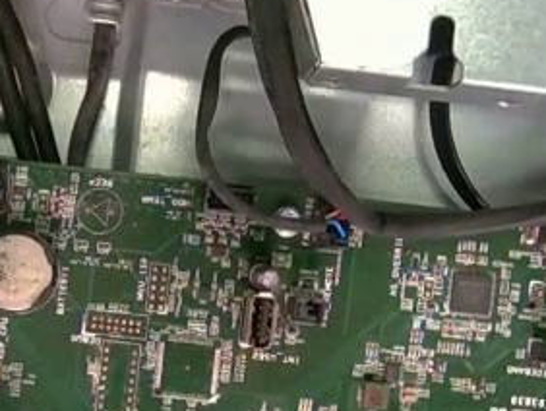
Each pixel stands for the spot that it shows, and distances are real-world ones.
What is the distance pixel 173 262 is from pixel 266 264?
0.081 feet

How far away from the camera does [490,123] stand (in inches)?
9.33

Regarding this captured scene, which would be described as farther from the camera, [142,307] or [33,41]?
[33,41]

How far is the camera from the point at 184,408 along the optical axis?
0.202 meters

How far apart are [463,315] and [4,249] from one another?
4.90 inches

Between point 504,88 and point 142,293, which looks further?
point 142,293

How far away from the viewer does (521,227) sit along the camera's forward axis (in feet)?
0.702

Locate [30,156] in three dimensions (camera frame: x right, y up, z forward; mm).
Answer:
(-68, 14, 211)

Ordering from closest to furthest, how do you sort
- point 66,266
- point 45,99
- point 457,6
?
point 457,6, point 66,266, point 45,99

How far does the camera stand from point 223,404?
0.204 metres

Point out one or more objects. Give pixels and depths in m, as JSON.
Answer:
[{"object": "coin battery", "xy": [14, 276], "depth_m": 0.192}]

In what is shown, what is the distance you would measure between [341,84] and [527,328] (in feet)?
0.366

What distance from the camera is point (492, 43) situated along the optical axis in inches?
5.37

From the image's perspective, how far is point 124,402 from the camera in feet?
0.655

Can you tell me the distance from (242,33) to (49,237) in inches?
3.11

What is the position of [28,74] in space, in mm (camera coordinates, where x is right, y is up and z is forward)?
(-69, 37, 212)

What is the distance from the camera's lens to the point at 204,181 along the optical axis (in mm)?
209

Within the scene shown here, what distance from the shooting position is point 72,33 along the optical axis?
0.739ft
